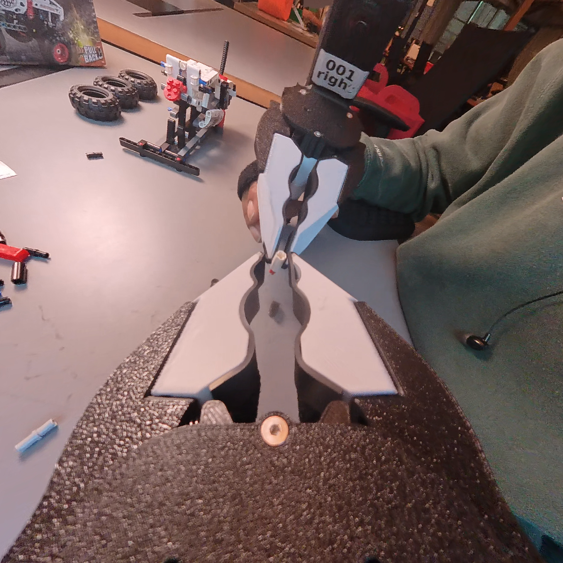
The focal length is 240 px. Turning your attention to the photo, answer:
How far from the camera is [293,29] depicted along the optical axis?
212.9cm

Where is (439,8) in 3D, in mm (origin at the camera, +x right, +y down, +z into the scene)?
(2889, -4969, 4306)

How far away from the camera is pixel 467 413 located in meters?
0.193

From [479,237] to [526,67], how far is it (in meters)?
0.222

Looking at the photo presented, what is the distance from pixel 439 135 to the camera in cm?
33.8

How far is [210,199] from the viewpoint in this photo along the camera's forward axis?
0.300 meters

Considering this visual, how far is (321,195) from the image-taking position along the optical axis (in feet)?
0.583

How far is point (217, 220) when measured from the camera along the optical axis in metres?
0.281

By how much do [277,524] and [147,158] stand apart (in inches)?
14.97

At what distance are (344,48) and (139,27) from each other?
642 millimetres

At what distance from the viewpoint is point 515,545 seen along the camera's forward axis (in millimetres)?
41

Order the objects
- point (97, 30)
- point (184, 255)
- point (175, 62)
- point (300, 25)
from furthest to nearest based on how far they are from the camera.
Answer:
point (300, 25), point (97, 30), point (175, 62), point (184, 255)

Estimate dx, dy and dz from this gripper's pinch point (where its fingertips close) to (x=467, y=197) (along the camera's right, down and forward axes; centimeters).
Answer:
(22.7, -8.8, 13.5)

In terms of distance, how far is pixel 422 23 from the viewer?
4.248 metres

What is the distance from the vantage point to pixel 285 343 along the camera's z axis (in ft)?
0.694

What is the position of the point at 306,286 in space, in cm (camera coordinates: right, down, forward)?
(1.1, 0.2, 10.6)

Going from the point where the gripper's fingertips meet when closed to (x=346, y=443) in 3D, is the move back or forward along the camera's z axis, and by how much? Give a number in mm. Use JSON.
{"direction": "back", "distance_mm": 103}

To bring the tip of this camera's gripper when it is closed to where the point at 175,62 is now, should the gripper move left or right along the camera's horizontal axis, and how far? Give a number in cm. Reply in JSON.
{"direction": "left", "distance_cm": 12.7}

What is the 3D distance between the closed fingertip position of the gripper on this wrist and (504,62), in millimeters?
1105

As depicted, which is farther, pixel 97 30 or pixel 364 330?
pixel 97 30

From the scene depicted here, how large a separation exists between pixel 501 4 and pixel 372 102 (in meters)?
6.665

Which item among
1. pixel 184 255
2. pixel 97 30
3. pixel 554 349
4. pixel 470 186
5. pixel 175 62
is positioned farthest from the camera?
pixel 97 30

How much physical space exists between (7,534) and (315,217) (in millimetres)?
230

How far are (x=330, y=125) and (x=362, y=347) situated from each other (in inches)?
7.55

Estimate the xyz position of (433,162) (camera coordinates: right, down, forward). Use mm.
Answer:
(218, -171, 339)

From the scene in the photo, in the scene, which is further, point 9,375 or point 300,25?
point 300,25

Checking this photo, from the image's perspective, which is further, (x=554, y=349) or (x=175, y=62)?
(x=175, y=62)
